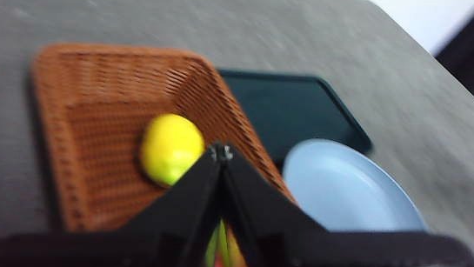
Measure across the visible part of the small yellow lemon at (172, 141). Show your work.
True size ≈ 6.2 cm
Opposite edges: (144, 172), (191, 122)
Apparent size = √((191 - 144)² + (172 - 122)²) = 69 px
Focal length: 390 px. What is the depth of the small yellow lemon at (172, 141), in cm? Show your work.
Depth = focal length · true size / apparent size = 390 · 6.2 / 69 = 35.0 cm
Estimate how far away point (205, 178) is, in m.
0.103
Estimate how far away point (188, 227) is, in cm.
8.0
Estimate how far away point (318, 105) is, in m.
0.616
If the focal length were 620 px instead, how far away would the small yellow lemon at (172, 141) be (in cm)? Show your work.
Depth = focal length · true size / apparent size = 620 · 6.2 / 69 = 55.7 cm
